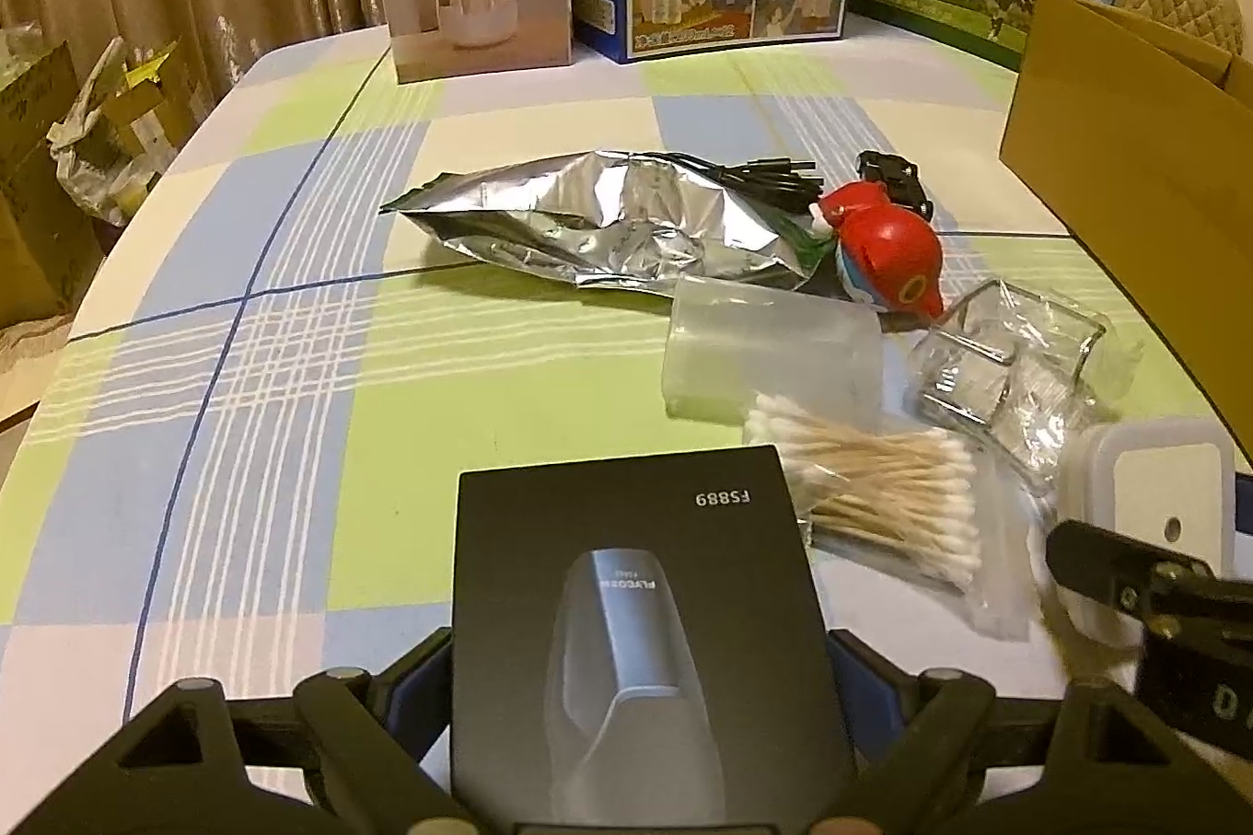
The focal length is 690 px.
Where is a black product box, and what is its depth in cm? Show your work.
Position in the image: (645, 677)
Opposite edges: (453, 664), (825, 641)
Size in pixels = √((825 − 453)² + (664 − 641)²) = 373 px
True size ≈ 7.4 cm
Distance from the camera = focal length × true size ÷ size in pixels = 690 × 7.4 ÷ 373 = 13.7 cm
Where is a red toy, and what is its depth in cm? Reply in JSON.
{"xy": [891, 257], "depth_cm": 24.0}
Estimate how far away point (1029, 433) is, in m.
0.223
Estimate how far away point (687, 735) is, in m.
0.120
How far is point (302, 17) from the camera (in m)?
1.092
